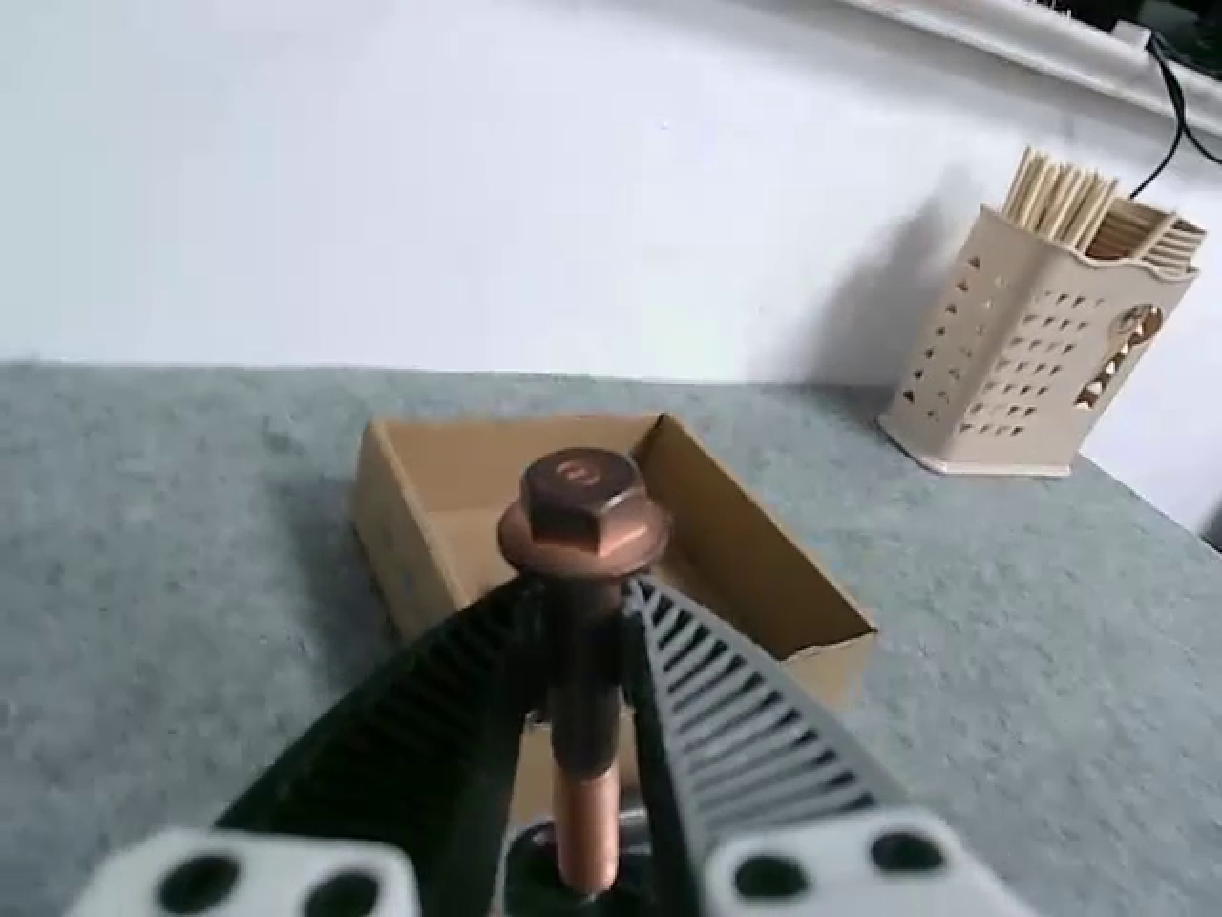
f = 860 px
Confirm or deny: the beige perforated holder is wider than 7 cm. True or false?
true
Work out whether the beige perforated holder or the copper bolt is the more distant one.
beige perforated holder
